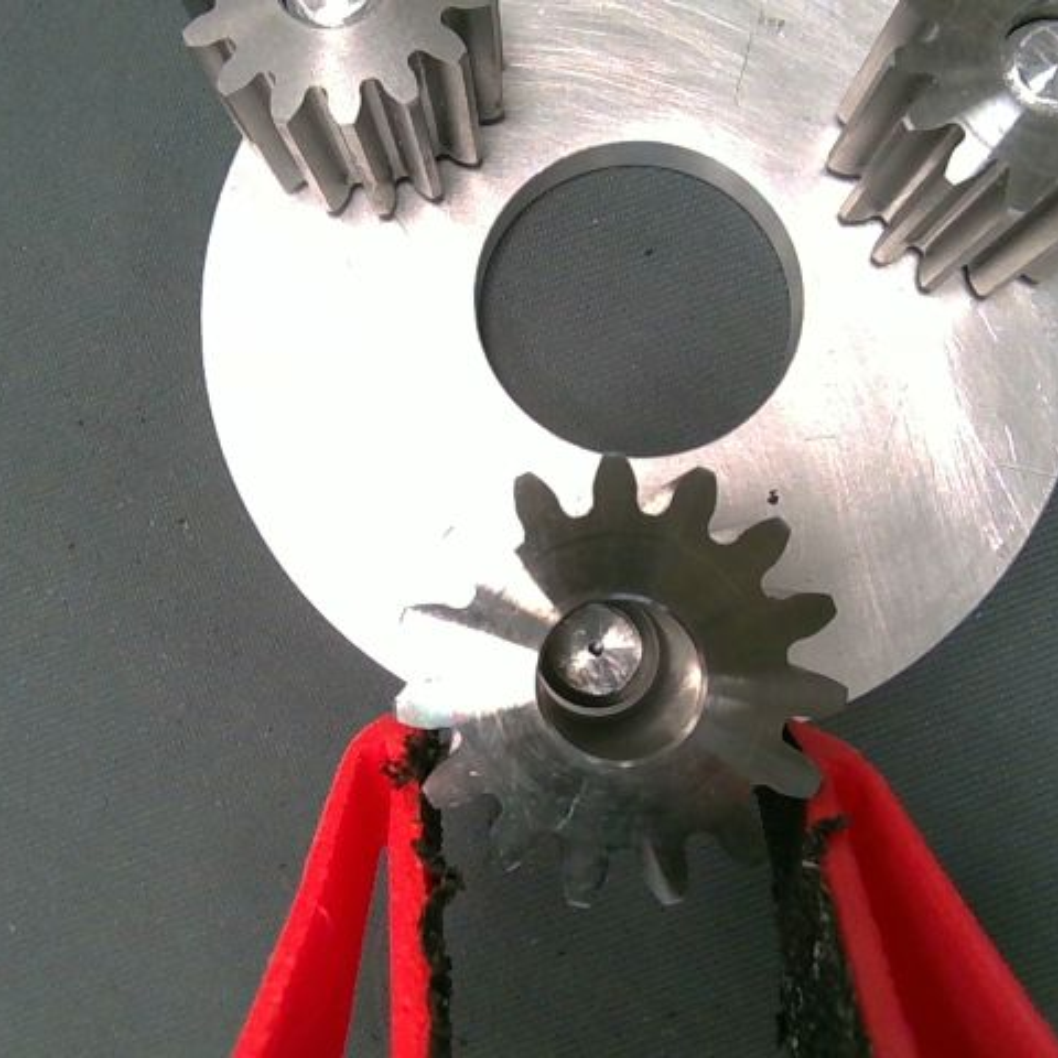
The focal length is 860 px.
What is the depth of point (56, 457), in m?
0.136
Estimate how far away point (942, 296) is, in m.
0.127
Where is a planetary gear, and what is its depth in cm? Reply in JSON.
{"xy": [618, 695], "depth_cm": 8.3}
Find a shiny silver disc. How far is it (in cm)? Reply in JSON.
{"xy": [907, 446], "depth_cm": 12.5}
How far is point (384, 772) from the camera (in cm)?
8.5
